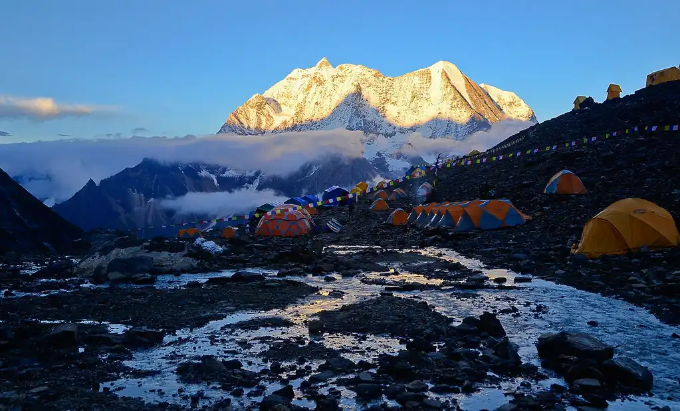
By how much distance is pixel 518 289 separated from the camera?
40.4 ft

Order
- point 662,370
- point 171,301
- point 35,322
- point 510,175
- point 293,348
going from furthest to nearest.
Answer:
point 510,175, point 171,301, point 35,322, point 293,348, point 662,370

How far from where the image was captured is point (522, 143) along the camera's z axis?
5566 centimetres

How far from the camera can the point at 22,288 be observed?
13.8m

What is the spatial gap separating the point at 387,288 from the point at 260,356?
6.00 m

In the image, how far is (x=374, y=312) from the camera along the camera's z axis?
991 cm

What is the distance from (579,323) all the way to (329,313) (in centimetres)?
460

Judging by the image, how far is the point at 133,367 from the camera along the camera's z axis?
23.0 feet

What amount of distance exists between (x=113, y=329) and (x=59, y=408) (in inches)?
153

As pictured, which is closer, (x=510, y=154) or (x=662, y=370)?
(x=662, y=370)

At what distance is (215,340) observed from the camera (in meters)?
8.31

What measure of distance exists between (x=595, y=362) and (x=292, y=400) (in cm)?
380

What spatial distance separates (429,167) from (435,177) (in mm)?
7858

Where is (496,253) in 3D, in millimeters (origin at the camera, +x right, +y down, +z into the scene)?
(5953, 1829, 19188)

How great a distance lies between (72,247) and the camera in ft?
92.8

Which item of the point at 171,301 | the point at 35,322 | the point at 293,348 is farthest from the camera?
the point at 171,301

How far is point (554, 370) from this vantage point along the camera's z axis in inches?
258

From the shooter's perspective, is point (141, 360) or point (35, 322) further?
point (35, 322)

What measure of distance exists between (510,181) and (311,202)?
82.4 feet

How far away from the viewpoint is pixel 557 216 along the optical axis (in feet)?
81.5

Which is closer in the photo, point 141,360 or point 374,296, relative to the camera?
point 141,360

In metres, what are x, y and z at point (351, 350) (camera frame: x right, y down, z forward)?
(0.17, 2.19, 7.65)

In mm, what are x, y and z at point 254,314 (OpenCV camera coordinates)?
(-1757, 2240, 10359)
